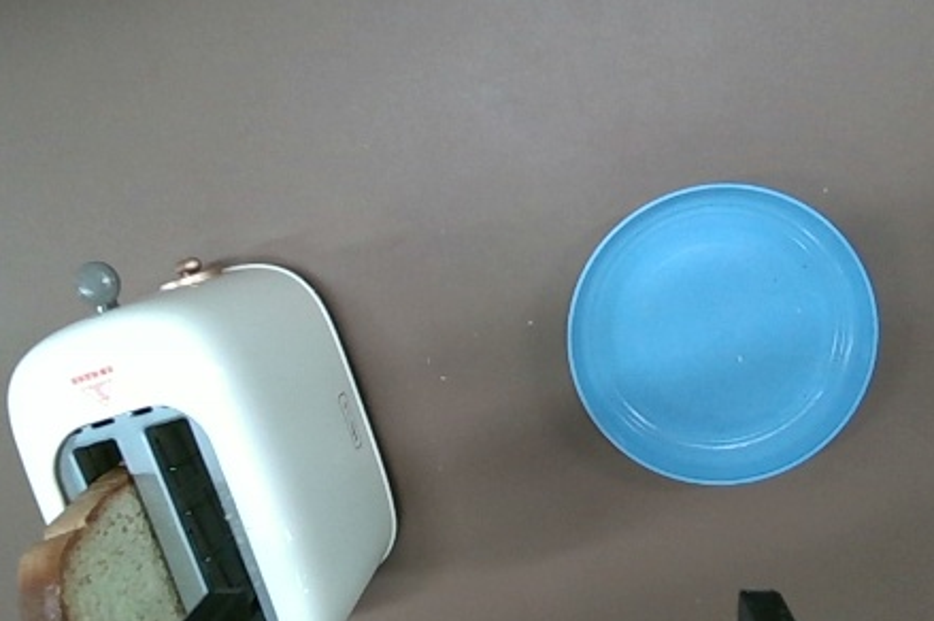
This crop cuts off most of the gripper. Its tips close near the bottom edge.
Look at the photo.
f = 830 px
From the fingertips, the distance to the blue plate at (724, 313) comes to 40.6cm.
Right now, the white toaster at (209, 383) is 30.0cm from the gripper tips.
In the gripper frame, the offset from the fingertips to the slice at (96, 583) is 20.4cm left, 9.3cm down and 21.5cm forward.
